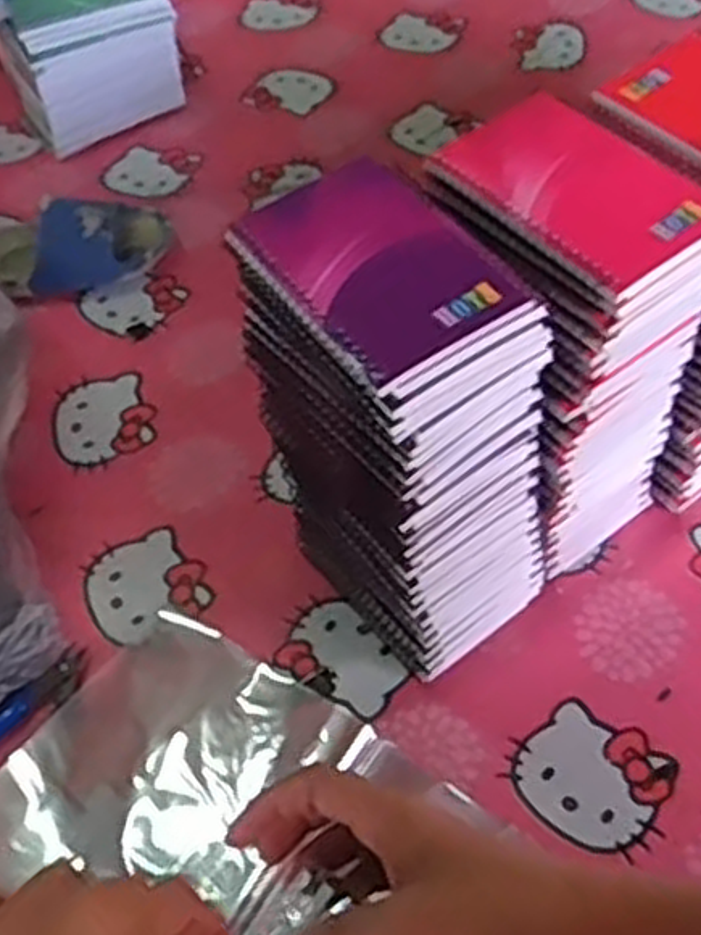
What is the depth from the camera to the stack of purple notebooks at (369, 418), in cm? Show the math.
Edge pixels: (335, 170), (479, 645)
Real size across the view ≈ 27.2 cm
Size in pixels = √((479 − 335)² + (645 − 170)²) = 496 px
Focal length ≈ 1080 px
Distance = focal length × real size ÷ size in pixels = 1080 × 27.2 ÷ 496 = 59.2 cm
